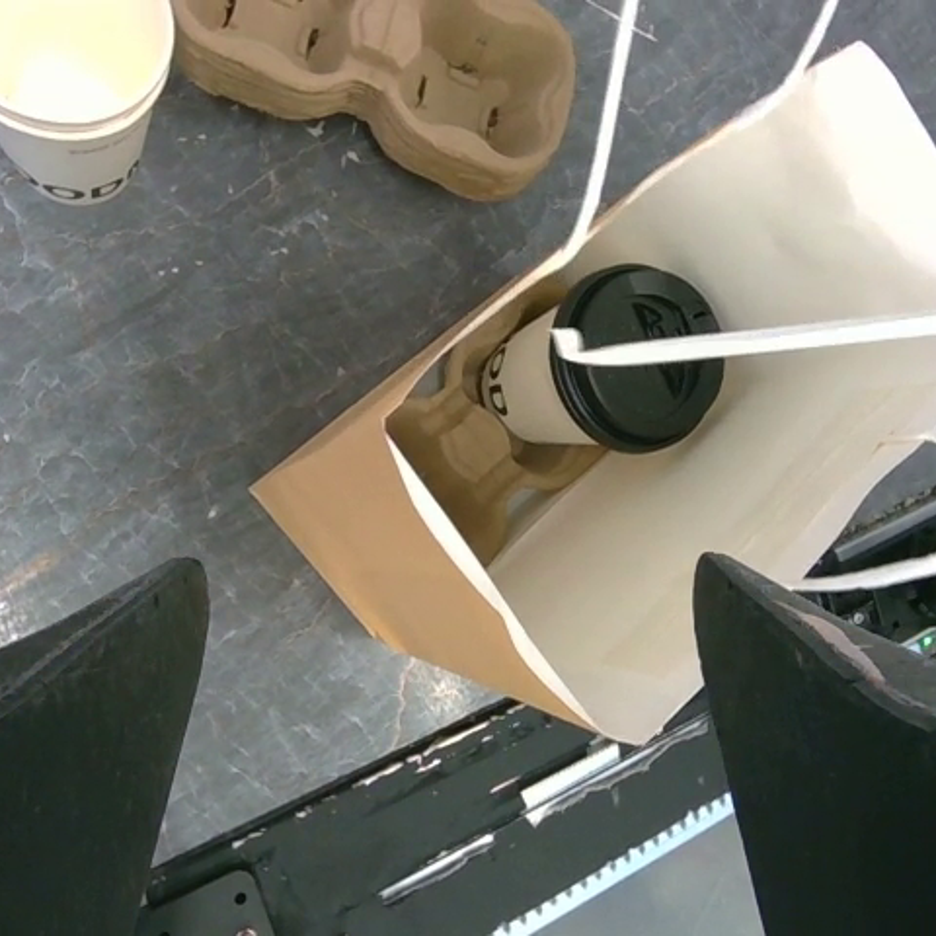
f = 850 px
Query: Do you know how far the fingertips are from the paper bag @ (808, 219)? A rough figure will do. Tell me briefly.
Result: The paper bag @ (808, 219) lies roughly 253 millimeters from the fingertips.
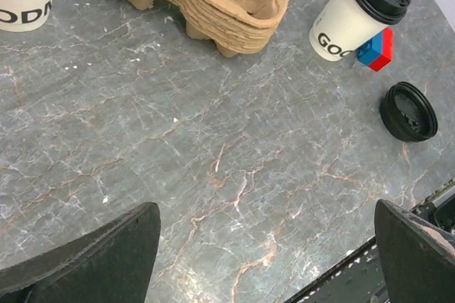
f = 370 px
Query: Do you know how far the fingertips are from the white paper cup @ (367, 5)? A rough figure will do. Answer in a sentence.
Result: The white paper cup @ (367, 5) lies roughly 363 millimeters from the fingertips.
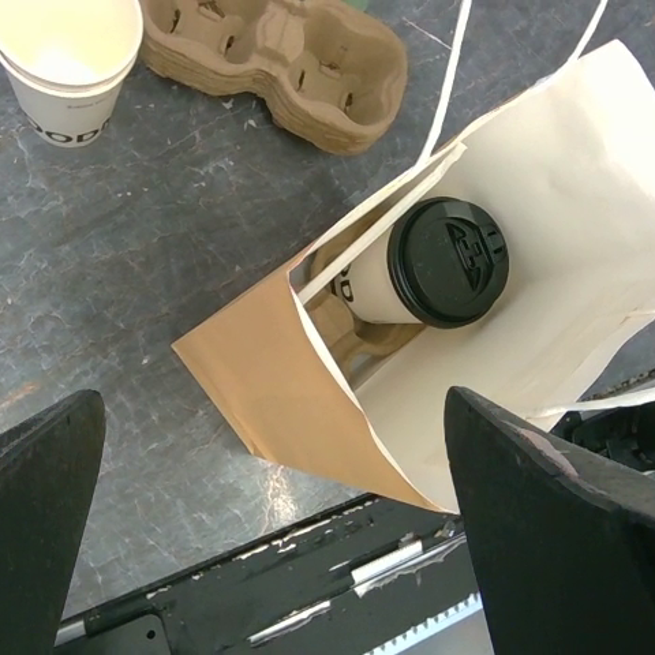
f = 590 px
Query: Do you know how far the fingertips are from the paper bag @ (573, 163)? A rough figure will do. Tell me briefly.
Result: The paper bag @ (573, 163) lies roughly 267 millimeters from the fingertips.
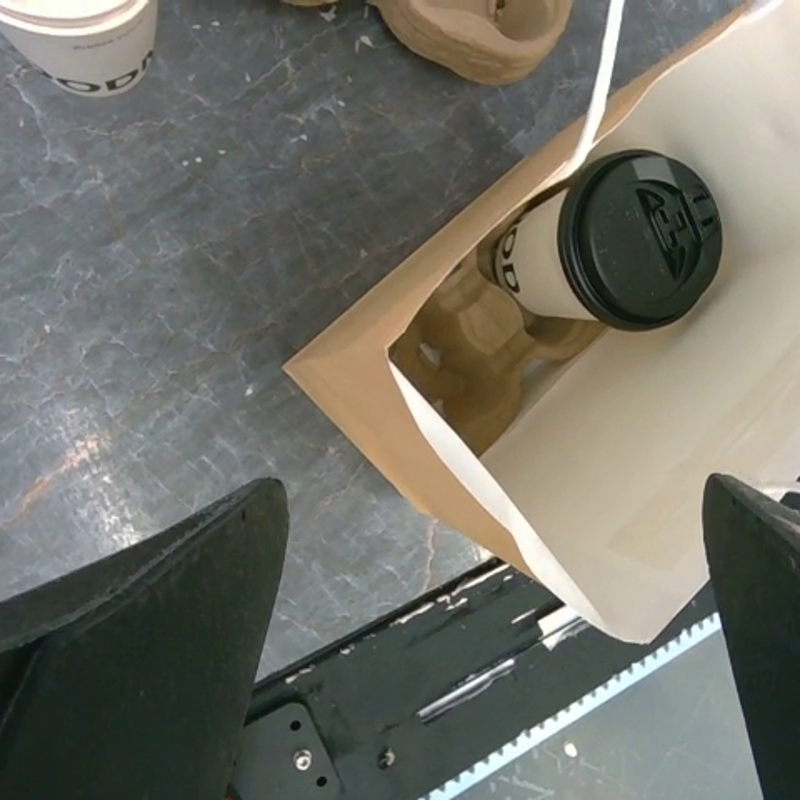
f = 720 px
Query: Do you know how far the fingertips are from the takeout coffee @ (610, 249)? A rough figure will do. Tell me briefly.
Result: The takeout coffee @ (610, 249) lies roughly 223 millimeters from the fingertips.
